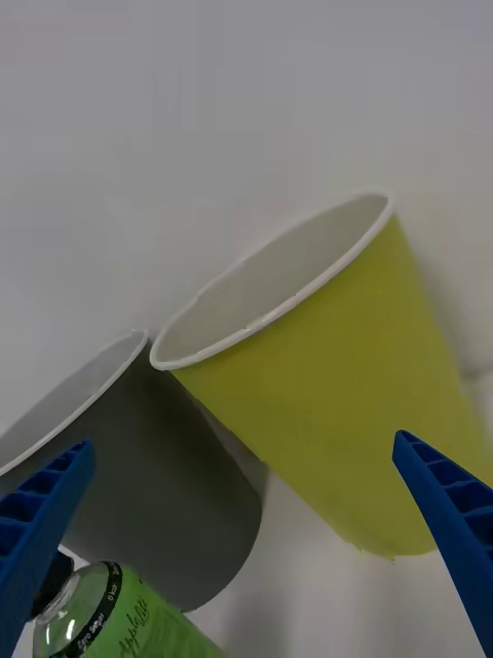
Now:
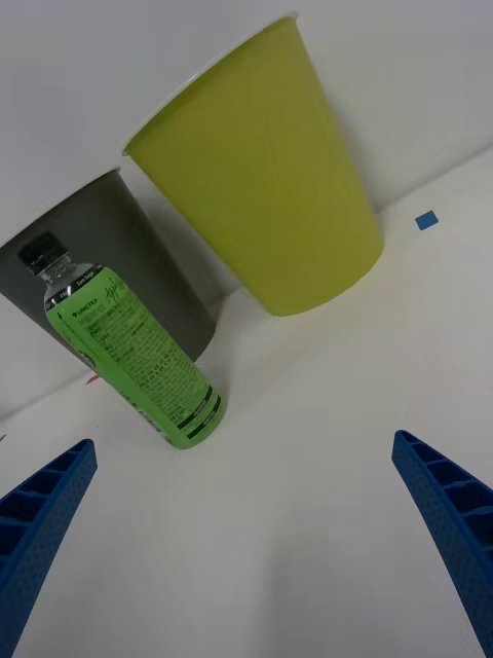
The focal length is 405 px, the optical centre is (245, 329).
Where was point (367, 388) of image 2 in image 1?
out of view
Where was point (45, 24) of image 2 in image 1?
[68, 169]
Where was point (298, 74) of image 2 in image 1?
[396, 290]
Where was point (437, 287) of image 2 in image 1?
out of view
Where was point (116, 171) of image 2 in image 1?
[146, 350]
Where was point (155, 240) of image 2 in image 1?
[190, 424]
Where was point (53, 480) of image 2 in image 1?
on the gripper
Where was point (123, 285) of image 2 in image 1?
[148, 609]
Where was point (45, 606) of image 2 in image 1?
out of view
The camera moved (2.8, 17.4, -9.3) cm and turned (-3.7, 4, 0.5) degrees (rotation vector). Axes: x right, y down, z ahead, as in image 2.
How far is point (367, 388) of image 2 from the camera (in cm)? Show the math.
Same point in image 1: out of view, so can't triangulate
Depth by eye ≈ 28.0 cm
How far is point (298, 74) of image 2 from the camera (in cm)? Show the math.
Same point in image 1: (396, 290)
Lens distortion: small
Corrected for the turn = (396, 290) rotated by (3.7, -4, -0.5) degrees = (365, 263)
Disparity in y = 263 − 74 = 189 px
Pixels from centre = 263 − 329 = -66 px
Depth = (focal length × move down − pixels from centre × move ahead) / disparity = (405 × 17.4 − (-66) × (-9.3)) / 189 = (7047 − 613.8) / 189 = 6433.2 / 189 = 34.0 cm
